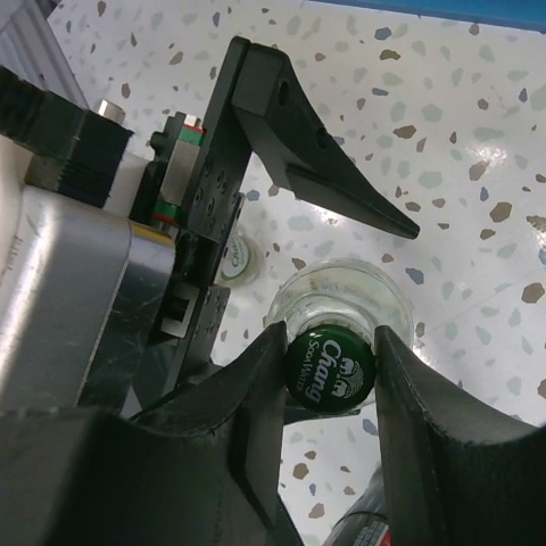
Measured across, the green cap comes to 20mm.
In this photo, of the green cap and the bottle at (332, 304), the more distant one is the bottle.
